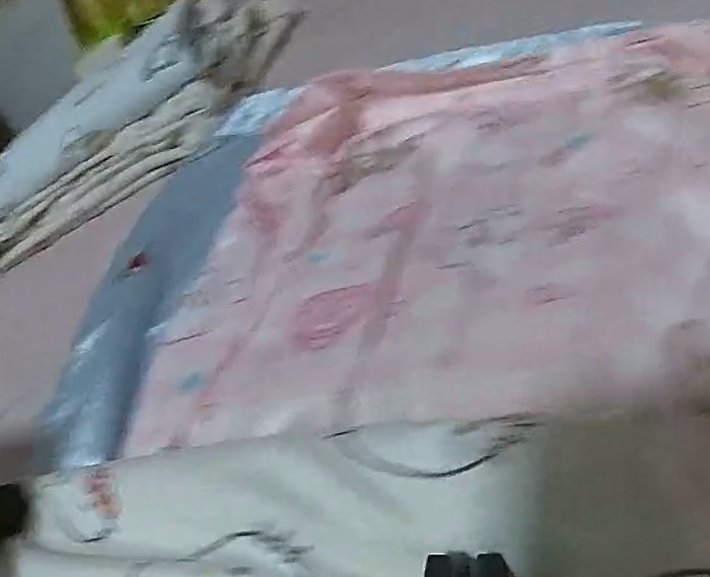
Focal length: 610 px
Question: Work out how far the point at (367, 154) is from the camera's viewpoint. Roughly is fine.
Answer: Approx. 0.27 m

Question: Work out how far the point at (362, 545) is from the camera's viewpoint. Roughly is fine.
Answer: Approx. 0.12 m

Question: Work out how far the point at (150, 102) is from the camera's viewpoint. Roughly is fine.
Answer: Approx. 0.38 m

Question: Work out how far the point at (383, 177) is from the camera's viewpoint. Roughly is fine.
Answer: Approx. 0.26 m

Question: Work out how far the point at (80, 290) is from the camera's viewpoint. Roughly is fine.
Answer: Approx. 0.33 m

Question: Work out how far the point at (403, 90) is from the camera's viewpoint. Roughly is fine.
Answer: Approx. 0.29 m

